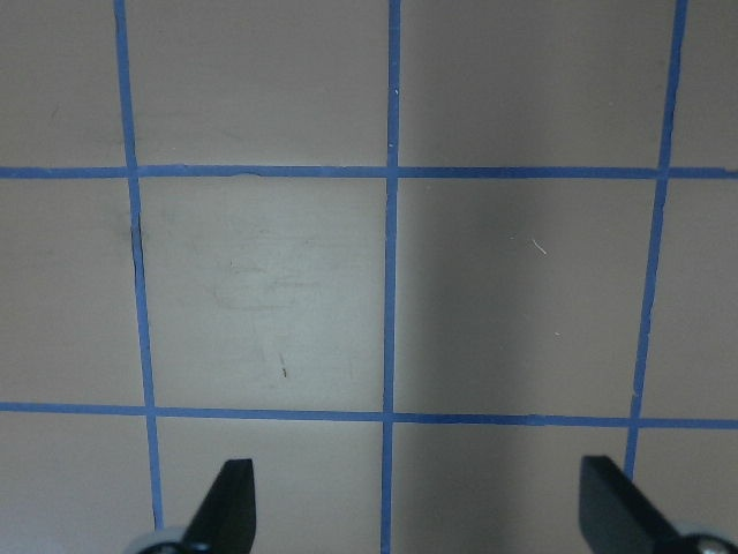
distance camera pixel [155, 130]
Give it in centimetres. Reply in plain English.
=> The distance between the lens and pixel [155, 130] is 48.5 centimetres.
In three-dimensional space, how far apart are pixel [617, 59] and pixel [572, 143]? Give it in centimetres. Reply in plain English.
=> As the crow flies, pixel [617, 59] to pixel [572, 143] is 7.8 centimetres.
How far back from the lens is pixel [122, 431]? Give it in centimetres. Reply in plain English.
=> Pixel [122, 431] sits 54.4 centimetres from the camera.
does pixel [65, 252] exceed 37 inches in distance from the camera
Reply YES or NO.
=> NO
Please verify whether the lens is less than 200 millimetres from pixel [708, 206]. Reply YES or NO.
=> NO
